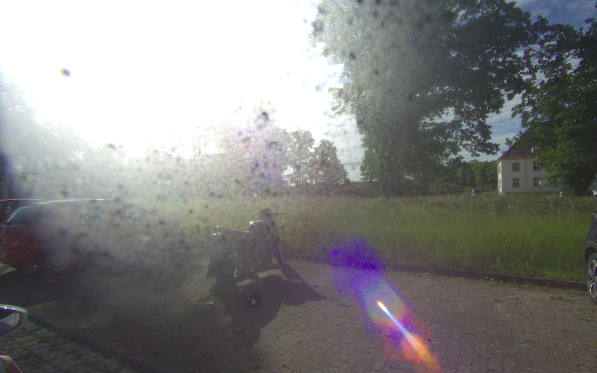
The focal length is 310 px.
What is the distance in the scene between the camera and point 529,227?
5.95 metres

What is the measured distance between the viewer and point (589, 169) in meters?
34.4

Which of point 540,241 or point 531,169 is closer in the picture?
point 540,241

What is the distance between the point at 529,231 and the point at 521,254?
2.33ft

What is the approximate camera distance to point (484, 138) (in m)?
24.2

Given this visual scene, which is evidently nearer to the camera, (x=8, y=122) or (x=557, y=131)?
(x=557, y=131)

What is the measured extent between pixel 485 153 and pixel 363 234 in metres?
23.7

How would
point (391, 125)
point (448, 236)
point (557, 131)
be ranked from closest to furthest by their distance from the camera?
1. point (448, 236)
2. point (391, 125)
3. point (557, 131)

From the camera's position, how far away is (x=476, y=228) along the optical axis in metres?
6.67

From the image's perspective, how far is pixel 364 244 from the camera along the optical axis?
6737 millimetres

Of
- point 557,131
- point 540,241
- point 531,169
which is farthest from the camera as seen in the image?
point 531,169

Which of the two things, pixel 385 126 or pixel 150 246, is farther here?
pixel 385 126

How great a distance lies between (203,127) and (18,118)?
27598 mm

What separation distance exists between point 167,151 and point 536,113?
7060cm

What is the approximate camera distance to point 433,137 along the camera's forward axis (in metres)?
24.6

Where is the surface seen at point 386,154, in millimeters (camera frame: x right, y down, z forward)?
(5932, -2435, 20770)

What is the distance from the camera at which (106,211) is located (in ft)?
23.0

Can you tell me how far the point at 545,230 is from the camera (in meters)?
6.02

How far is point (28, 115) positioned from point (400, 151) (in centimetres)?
5654

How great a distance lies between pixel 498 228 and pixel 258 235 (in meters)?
5.09

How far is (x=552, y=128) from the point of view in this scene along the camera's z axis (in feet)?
131

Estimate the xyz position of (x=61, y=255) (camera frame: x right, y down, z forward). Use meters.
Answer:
(-4.77, 1.22, 6.12)

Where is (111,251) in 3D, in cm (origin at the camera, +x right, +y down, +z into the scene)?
(-431, 131, 700)
